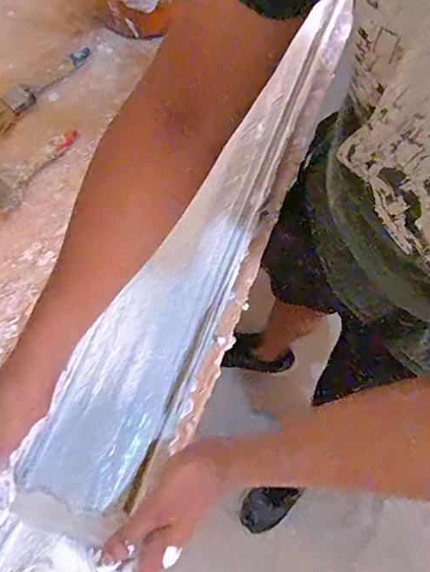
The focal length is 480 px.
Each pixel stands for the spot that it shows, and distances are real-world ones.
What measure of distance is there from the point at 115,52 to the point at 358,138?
537mm

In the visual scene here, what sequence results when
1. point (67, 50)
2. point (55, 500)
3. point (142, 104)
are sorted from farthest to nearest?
point (67, 50)
point (55, 500)
point (142, 104)

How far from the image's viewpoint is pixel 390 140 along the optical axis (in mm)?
292

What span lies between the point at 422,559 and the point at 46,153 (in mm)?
1308

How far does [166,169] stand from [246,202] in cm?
24.2

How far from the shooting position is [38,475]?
18.99 inches

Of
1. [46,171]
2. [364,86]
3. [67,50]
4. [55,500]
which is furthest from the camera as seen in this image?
[67,50]

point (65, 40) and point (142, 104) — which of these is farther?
point (65, 40)

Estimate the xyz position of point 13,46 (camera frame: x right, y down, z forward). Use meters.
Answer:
(-0.312, -0.372, 0.708)

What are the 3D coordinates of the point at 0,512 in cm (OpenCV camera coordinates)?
(-17.8, 18.6, 41.4)

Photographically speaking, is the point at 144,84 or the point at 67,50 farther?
the point at 67,50

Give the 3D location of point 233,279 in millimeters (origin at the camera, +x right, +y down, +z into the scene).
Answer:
(21, -10, 579)

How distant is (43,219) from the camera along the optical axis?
24.77 inches

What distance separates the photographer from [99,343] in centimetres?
53.6

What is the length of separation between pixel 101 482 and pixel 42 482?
56 millimetres

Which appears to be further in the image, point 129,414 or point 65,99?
point 65,99

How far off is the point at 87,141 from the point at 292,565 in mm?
1160

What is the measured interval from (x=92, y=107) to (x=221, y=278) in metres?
0.332

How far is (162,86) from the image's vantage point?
1.145 feet

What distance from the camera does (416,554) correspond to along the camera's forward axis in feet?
4.224

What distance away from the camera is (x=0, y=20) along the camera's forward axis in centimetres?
72.5

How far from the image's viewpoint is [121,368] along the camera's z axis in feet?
1.703

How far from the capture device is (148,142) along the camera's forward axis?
0.365 m
